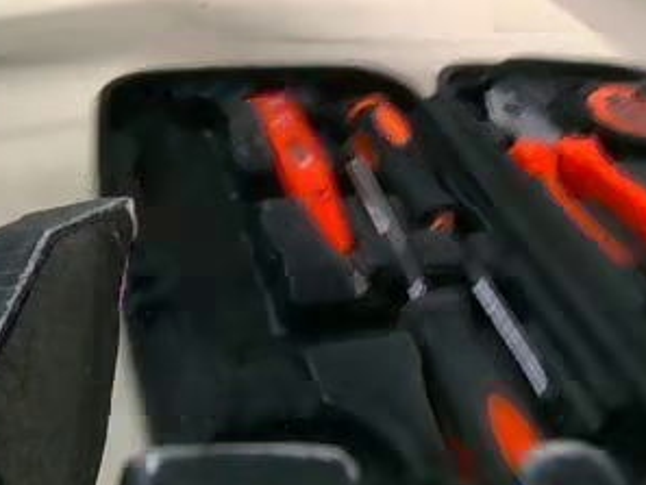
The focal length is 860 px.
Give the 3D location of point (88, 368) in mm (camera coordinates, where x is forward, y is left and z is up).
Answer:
(85, 23, -12)

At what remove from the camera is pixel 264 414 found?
0.758ft

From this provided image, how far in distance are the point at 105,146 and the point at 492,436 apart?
158mm

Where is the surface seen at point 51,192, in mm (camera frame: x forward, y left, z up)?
(319, 100, 19)

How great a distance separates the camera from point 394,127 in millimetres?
344

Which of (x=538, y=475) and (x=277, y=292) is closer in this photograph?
(x=538, y=475)

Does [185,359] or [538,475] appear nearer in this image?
[538,475]

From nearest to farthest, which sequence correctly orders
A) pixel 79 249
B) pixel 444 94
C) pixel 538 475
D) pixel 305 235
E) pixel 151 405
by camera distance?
pixel 538 475 → pixel 79 249 → pixel 151 405 → pixel 305 235 → pixel 444 94

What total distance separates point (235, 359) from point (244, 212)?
0.073 m

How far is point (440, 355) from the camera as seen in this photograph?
0.826 ft

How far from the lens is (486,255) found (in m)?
0.296

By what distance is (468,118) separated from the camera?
35.9 centimetres

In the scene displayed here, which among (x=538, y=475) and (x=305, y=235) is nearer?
(x=538, y=475)

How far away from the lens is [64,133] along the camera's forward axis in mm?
350

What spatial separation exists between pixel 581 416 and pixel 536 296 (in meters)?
0.046

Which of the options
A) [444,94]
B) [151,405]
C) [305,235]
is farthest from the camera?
[444,94]

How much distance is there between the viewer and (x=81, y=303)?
0.083 meters

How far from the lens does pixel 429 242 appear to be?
293mm

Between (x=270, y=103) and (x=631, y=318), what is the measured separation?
0.534ft

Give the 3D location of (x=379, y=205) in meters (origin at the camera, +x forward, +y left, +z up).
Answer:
(0.308, -0.021, 0.014)

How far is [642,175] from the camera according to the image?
345 mm

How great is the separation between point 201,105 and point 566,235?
0.153 metres

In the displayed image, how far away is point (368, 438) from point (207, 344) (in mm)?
54
